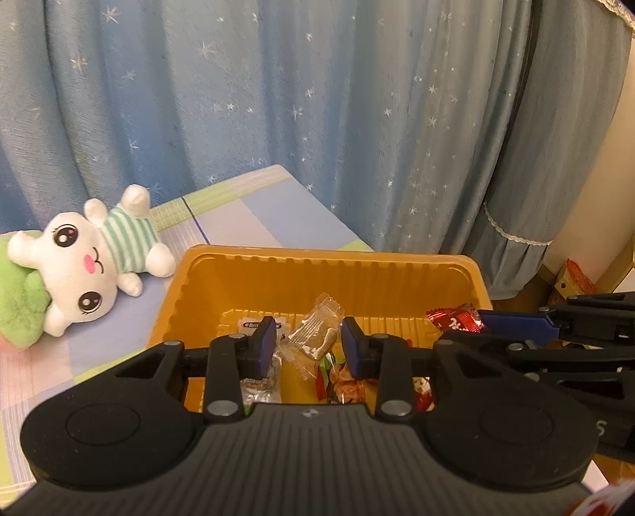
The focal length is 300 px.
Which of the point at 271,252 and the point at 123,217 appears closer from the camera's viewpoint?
the point at 271,252

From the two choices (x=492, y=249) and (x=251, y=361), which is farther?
(x=492, y=249)

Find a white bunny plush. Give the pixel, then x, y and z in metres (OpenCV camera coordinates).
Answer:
[83,254], at (-0.231, 0.003, 0.238)

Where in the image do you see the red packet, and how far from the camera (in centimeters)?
[457,320], 14.9 centimeters

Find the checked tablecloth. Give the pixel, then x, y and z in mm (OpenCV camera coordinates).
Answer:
[254, 214], at (-77, -51, 404)

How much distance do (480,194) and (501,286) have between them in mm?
431

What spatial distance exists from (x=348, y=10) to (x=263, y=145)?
353 millimetres

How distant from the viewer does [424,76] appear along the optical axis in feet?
2.286

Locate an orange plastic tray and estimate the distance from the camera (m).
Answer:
[330, 274], 0.260 m

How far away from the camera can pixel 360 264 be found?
25.3 centimetres

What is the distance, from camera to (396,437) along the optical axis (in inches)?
1.95

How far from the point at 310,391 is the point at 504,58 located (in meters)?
1.084

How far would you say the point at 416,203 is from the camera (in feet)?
3.612

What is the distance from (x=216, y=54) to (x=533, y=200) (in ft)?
3.460

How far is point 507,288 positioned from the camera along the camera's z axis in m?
1.124

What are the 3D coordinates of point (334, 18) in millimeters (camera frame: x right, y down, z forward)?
(50, -475, 465)

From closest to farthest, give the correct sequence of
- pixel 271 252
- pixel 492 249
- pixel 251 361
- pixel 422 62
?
pixel 251 361
pixel 271 252
pixel 422 62
pixel 492 249

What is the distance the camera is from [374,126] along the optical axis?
0.636 metres

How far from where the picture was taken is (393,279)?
259 millimetres

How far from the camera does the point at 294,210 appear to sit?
41.3 cm

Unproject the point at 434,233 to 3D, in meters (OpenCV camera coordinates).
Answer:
(0.529, -0.078, 1.189)

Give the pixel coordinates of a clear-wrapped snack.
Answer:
(316, 339)
